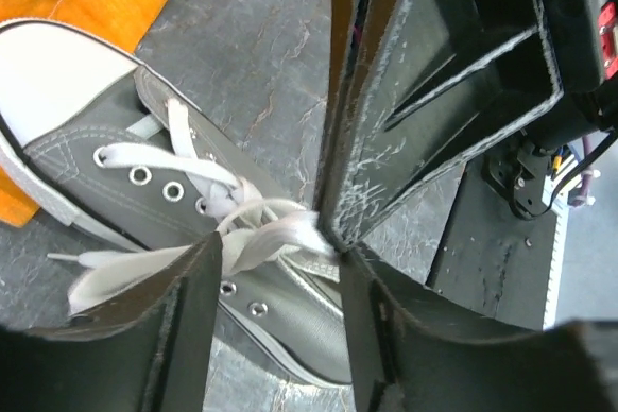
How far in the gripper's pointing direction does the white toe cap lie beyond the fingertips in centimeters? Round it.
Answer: About 7 cm.
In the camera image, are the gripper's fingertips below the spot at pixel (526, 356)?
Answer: No.
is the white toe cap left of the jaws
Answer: Yes.
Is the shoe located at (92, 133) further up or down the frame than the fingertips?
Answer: Up.
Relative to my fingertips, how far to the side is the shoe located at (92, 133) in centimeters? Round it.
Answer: Left 8 cm.
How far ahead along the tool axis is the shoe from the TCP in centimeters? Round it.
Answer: About 5 cm.
